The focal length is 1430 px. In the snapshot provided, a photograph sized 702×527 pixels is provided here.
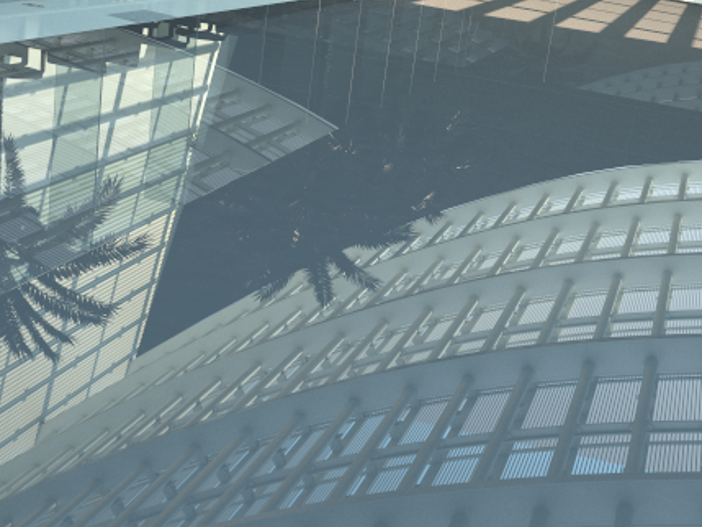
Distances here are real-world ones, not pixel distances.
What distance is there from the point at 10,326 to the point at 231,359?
2.44 ft

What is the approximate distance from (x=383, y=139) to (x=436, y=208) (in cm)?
195

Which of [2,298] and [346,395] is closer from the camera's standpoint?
[346,395]

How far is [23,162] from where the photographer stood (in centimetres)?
740

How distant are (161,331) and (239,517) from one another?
4.98ft

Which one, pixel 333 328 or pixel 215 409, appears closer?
pixel 215 409

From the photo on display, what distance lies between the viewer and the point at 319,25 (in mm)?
16171

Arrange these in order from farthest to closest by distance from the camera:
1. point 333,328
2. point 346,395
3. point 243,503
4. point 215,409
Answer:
point 333,328 → point 346,395 → point 215,409 → point 243,503

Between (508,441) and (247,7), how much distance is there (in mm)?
12941

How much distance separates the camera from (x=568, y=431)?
4.65 metres

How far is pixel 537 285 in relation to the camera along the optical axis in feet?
21.2

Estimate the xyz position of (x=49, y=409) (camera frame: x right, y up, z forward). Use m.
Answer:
(-0.88, -0.43, 4.25)

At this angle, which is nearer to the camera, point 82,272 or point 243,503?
point 243,503

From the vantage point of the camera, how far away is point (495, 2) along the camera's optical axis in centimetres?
2417

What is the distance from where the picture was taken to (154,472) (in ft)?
12.8

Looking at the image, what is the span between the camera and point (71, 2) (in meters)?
14.2

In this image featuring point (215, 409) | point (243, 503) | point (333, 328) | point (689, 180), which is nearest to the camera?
point (243, 503)

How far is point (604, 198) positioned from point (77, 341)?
464cm

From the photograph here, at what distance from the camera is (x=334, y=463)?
13.5 ft

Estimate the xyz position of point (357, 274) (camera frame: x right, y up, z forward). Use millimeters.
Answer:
(31, -52, 6223)

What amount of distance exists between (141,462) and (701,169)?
7303mm

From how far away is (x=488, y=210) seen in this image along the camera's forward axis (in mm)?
7924

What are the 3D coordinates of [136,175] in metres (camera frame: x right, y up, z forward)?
(-1.08, 0.43, 7.48)
